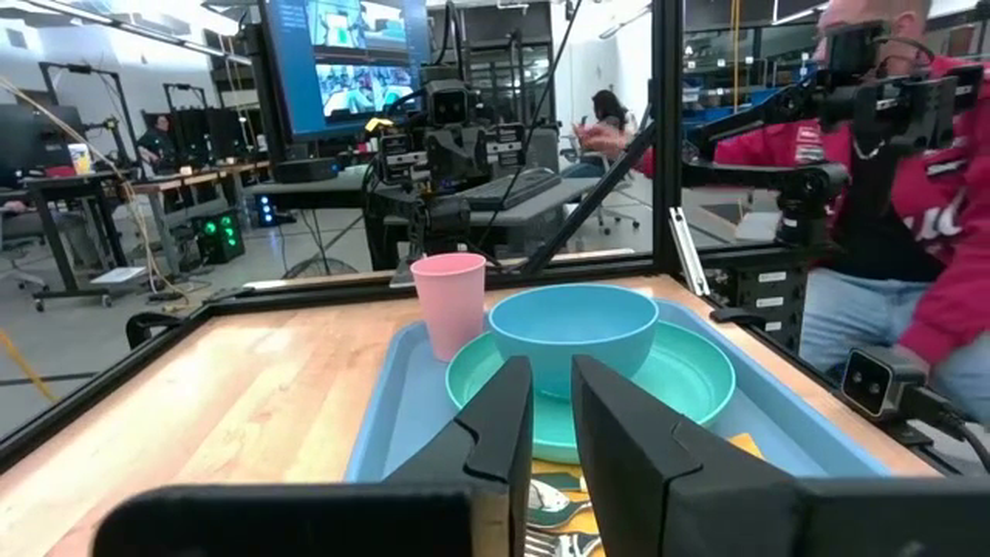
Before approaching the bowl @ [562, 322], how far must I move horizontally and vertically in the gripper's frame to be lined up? right by 53 millimetres, down by 157 millimetres
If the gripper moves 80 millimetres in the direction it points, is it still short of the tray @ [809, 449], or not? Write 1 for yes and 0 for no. 1
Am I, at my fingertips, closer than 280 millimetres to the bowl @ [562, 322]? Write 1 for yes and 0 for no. 0
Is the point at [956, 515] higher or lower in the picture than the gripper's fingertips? lower
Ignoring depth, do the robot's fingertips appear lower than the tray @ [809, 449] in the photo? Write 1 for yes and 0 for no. 0
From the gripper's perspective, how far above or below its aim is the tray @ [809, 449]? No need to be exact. down by 181 millimetres
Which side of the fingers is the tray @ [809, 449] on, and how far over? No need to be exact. right by 216 millimetres
